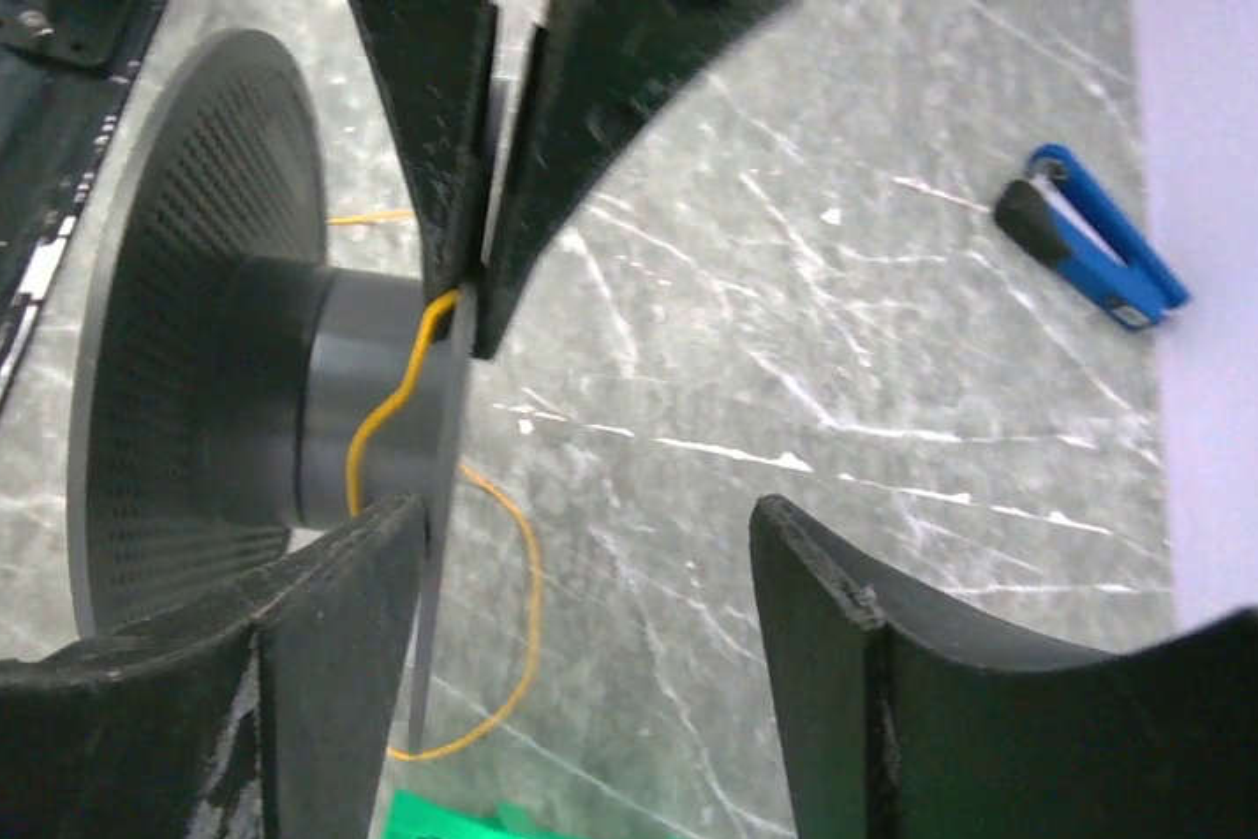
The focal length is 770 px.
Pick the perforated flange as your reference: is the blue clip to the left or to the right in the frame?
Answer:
Right.
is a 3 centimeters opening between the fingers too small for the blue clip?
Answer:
Yes.
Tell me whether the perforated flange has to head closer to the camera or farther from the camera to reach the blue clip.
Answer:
Farther.
